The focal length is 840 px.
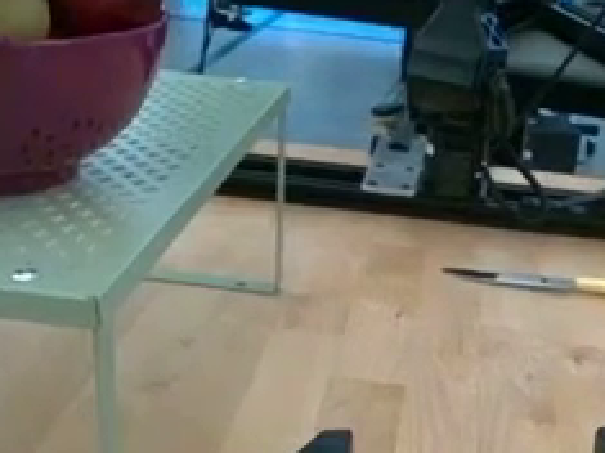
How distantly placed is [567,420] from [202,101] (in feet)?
0.98

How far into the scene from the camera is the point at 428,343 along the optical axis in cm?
56.7

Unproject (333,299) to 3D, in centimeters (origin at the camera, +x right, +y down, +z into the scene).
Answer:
(2.5, 5.6, 62.4)

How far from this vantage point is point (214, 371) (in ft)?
1.73

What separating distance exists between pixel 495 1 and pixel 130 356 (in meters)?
0.43

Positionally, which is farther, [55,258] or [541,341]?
[541,341]

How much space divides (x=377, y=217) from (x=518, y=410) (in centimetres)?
30.7

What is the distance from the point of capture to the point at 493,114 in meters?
0.75

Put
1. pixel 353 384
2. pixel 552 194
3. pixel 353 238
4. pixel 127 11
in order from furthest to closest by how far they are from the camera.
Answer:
pixel 552 194, pixel 353 238, pixel 353 384, pixel 127 11

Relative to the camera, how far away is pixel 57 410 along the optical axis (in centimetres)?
48.3

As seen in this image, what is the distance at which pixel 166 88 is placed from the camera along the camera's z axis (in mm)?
554

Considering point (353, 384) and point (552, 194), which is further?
point (552, 194)

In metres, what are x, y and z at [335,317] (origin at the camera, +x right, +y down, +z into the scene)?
(0.025, 0.066, 0.598)

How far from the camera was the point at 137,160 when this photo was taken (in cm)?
42.3

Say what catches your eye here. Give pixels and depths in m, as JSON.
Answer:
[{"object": "slim yellow-handled knife", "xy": [577, 284], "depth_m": 0.650}]

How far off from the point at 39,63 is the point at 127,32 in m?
0.04

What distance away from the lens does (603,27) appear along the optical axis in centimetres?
115.6

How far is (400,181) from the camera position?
2.623ft
